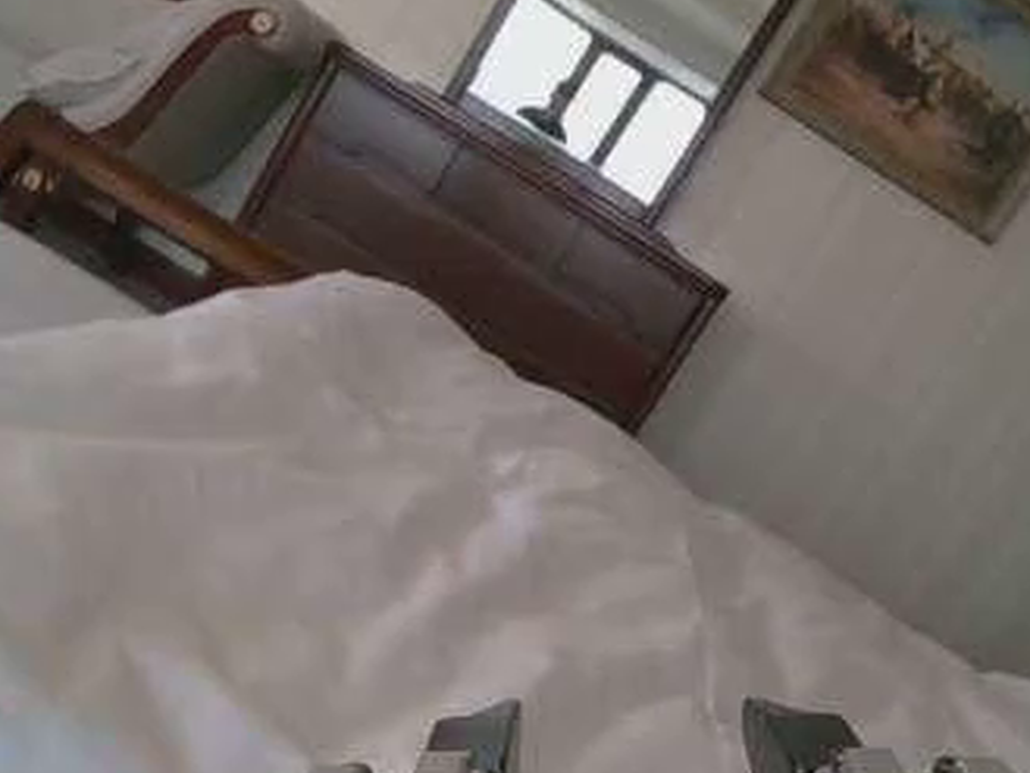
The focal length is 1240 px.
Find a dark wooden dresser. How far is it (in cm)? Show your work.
Pixel: (389, 179)
Opposite edges: (282, 134), (686, 348)
Span in pixels = √((686 - 282)² + (348 - 134)²) = 457 px
Actual span ≈ 112.6 cm
Depth = focal length · actual span / span in pixels = 1240 · 112.6 / 457 = 305.5 cm
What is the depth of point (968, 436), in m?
3.610
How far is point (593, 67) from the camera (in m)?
3.433
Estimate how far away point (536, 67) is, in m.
3.432
